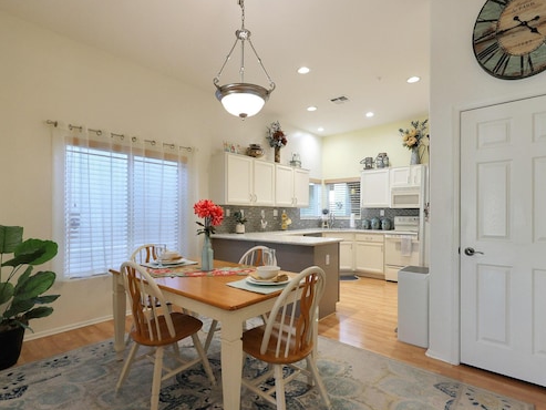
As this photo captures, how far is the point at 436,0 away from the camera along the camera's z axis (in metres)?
2.52

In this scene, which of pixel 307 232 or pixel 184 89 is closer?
pixel 184 89

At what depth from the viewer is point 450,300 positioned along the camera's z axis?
2397 mm

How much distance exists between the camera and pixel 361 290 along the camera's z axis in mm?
4667

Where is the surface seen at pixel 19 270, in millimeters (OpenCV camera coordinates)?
(-2391, 623, 2674)

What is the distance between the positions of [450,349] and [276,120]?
4.35 metres

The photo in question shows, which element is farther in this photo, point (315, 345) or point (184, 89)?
point (184, 89)

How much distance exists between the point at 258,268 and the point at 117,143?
2.44 m

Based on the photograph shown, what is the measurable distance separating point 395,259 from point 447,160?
124 inches

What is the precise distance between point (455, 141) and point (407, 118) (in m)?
3.50

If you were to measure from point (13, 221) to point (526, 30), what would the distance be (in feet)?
14.5

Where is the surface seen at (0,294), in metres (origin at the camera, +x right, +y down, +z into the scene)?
(-2.10, 0.69, 2.18)

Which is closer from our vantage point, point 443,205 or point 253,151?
point 443,205

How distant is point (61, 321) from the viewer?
2899 millimetres

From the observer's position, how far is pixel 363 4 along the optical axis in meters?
2.57

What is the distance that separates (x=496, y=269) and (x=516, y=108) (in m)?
1.17

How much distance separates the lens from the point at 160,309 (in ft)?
9.81

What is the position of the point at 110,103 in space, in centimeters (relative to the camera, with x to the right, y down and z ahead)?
(-185, -114, 332)

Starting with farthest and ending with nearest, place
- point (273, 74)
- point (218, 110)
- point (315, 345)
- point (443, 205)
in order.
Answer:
point (218, 110) → point (273, 74) → point (443, 205) → point (315, 345)

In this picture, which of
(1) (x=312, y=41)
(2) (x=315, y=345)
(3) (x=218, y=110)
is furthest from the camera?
(3) (x=218, y=110)

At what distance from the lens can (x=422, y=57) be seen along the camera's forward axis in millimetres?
3424

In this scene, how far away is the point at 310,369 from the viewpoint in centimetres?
181

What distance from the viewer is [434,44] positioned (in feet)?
8.31
